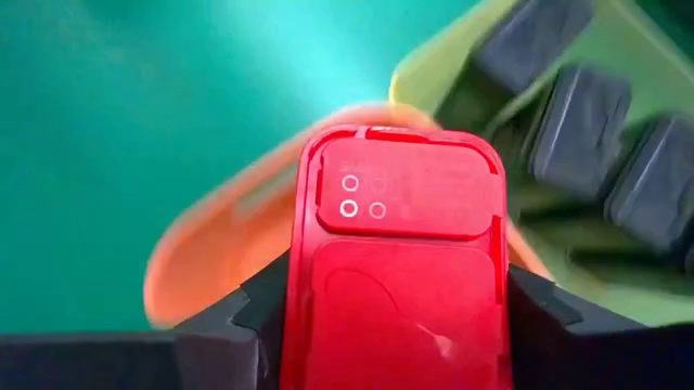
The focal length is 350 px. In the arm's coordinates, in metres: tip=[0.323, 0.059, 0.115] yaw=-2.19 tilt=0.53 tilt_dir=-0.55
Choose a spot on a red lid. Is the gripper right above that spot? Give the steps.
Red lid: at (403, 270)
Going straight down, the gripper lands at: (385, 256)
Offset right in the picture ≈ 0.002 m
Offset up in the picture ≈ -0.003 m
Picture right, in the arm's axes = (cos(yaw), sin(yaw)) = (cos(-2.19), sin(-2.19)) = (-0.580, -0.814)
Picture up, in the arm's axes = (-sin(yaw), cos(yaw)) = (0.814, -0.580)
Move = offset right · picture right + offset up · picture up = 0.002 · (-0.580, -0.814) + (-0.003) · (0.814, -0.580) = (-0.004, 0.000) m
New position = tip + move = (0.323, 0.059) + (-0.004, 0.000) = (0.319, 0.059) m
Distance to move = √((-0.004)² + 0.000²) = 0.004 m
Lined up (within 0.02 m)? 0.004 < 0.02, so yes
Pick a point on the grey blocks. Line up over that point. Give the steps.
Grey blocks: at (581, 124)
Going straight down, the gripper lands at: (385, 256)
Offset right in the picture ≈ 0.086 m
Offset up in the picture ≈ 0.055 m
Picture right, in the arm's axes = (cos(yaw), sin(yaw)) = (cos(-2.19), sin(-2.19)) = (-0.580, -0.814)
Picture up, in the arm's axes = (-sin(yaw), cos(yaw)) = (0.814, -0.580)
Move = offset right · picture right + offset up · picture up = 0.086 · (-0.580, -0.814) + 0.055 · (0.814, -0.580) = (-0.005, -0.102) m
New position = tip + move = (0.323, 0.059) + (-0.005, -0.102) = (0.318, -0.043) m
Distance to move = √((-0.005)² + (-0.102)²) = 0.102 m
Lined up to begin with (within 0.02 m)? 0.102 ≥ 0.02, so no
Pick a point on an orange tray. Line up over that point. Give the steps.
Orange tray: at (217, 260)
Going straight down, the gripper lands at: (385, 256)
Offset right in the picture ≈ -0.091 m
Offset up in the picture ≈ -0.003 m
Picture right, in the arm's axes = (cos(yaw), sin(yaw)) = (cos(-2.19), sin(-2.19)) = (-0.580, -0.814)
Picture up, in the arm's axes = (-sin(yaw), cos(yaw)) = (0.814, -0.580)
Move = offset right · picture right + offset up · picture up = -0.091 · (-0.580, -0.814) + (-0.003) · (0.814, -0.580) = (0.050, 0.076) m
New position = tip + move = (0.323, 0.059) + (0.050, 0.076) = (0.373, 0.135) m
Distance to move = √(0.050² + 0.076²) = 0.091 m
Lined up to begin with (within 0.02 m)? 0.091 ≥ 0.02, so no
